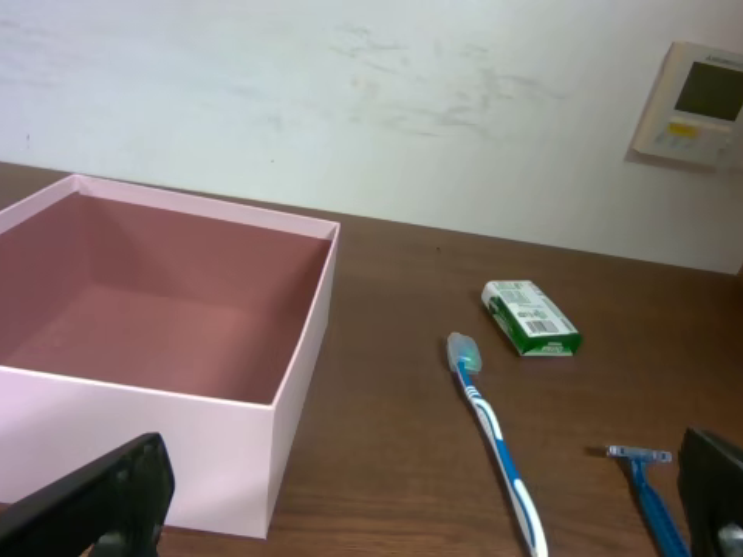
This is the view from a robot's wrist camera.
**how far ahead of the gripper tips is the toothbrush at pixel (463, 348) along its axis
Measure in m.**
About 0.268 m.

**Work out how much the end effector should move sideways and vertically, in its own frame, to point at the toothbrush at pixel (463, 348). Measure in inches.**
1.5 in to the right / 5.8 in down.

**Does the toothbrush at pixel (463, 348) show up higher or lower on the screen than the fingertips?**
Higher.

